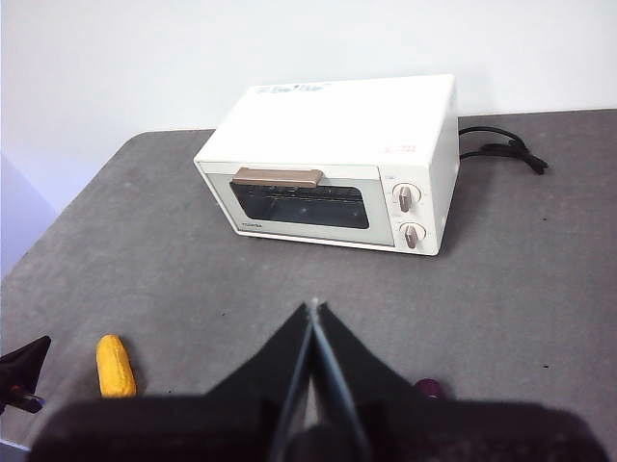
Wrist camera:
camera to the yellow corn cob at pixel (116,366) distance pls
I'd say 25in.

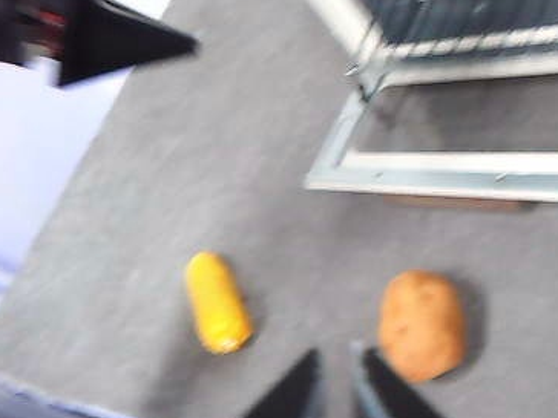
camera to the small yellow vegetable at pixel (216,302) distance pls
I'd say 26in.

